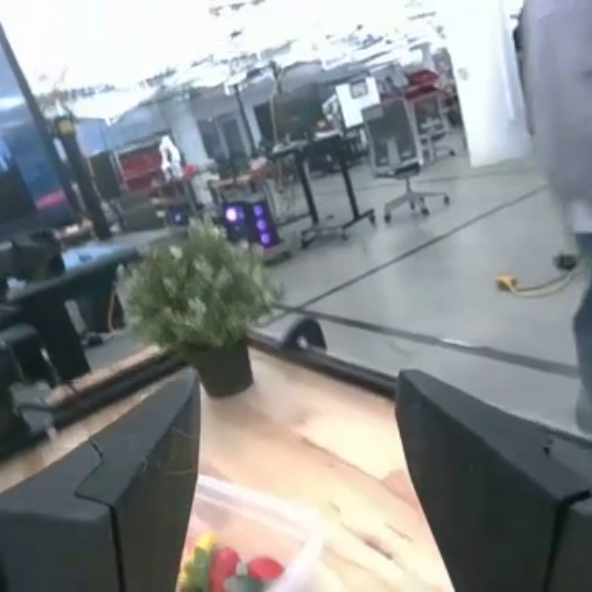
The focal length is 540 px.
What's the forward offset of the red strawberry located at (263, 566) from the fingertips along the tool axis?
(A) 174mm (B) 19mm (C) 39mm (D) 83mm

(A) 174mm

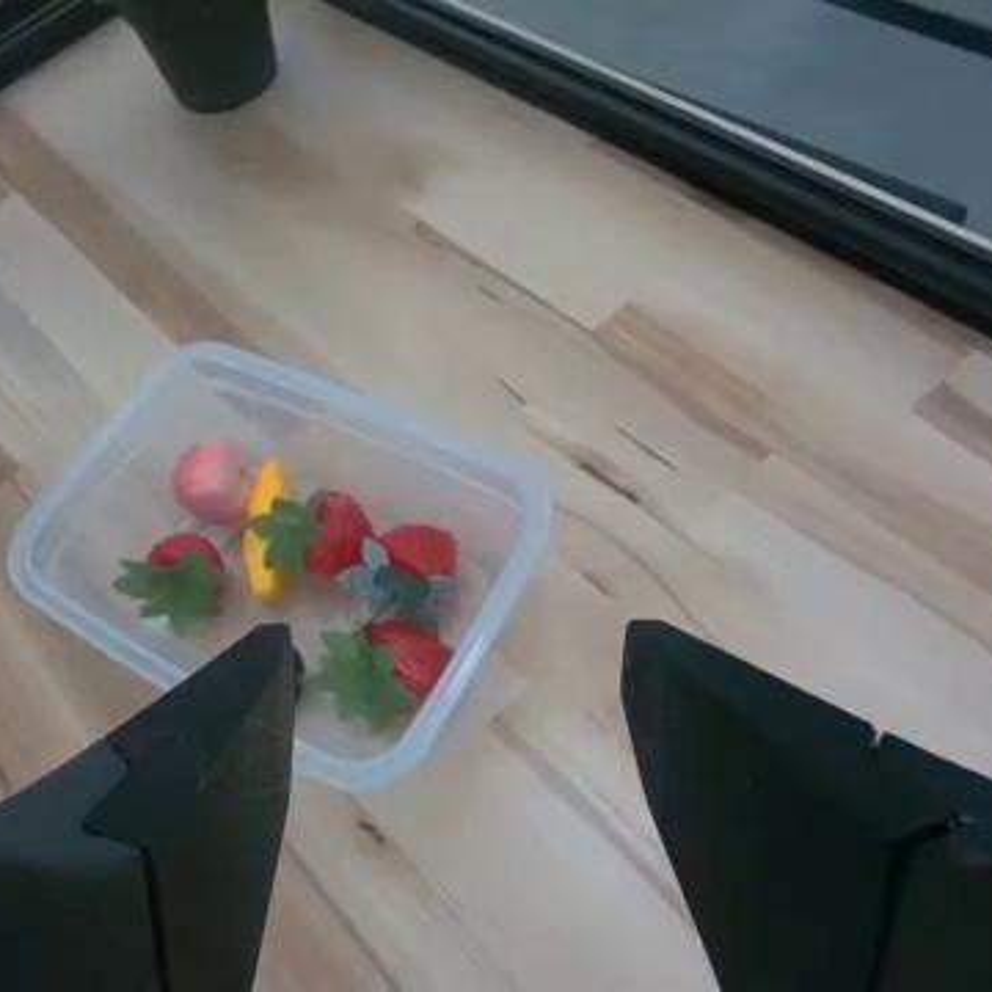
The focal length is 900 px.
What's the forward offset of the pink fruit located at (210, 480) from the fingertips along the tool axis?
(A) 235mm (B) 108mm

(A) 235mm

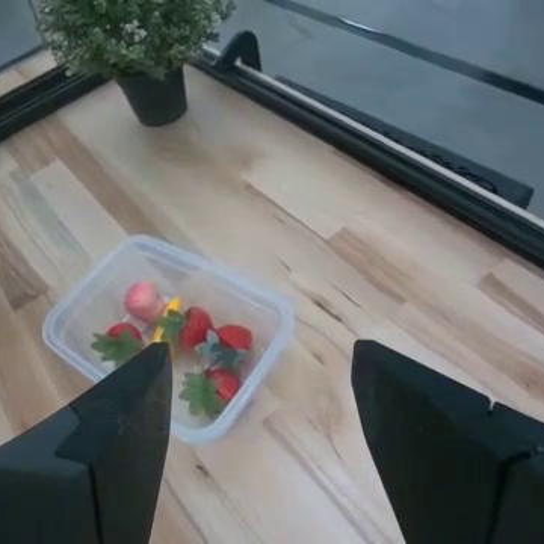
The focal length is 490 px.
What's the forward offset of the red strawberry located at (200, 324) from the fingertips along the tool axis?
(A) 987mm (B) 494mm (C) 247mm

(C) 247mm

